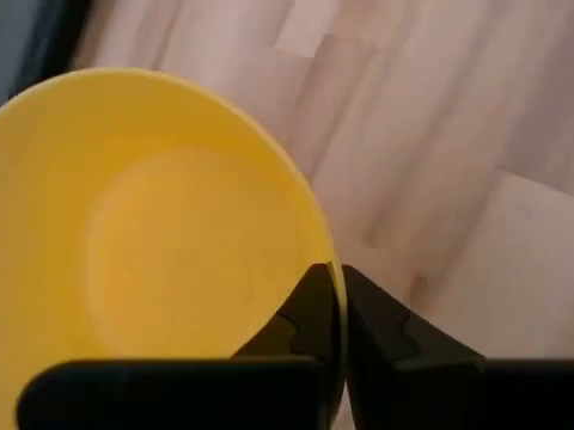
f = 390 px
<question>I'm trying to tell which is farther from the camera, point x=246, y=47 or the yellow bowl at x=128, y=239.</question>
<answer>point x=246, y=47</answer>
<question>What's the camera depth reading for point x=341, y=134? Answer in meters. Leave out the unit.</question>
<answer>0.176</answer>
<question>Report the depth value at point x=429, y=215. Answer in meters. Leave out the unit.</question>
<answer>0.159</answer>
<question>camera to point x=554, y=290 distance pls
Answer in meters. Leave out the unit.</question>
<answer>0.141</answer>
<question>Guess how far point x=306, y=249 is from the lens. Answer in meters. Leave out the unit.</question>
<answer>0.120</answer>
